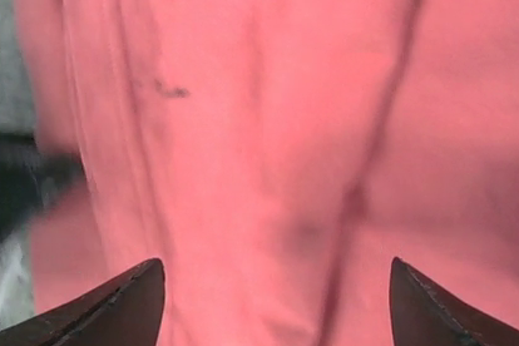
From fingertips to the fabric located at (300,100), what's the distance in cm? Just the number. 6.9
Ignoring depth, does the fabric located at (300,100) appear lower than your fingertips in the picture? no
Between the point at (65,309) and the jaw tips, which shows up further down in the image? the point at (65,309)
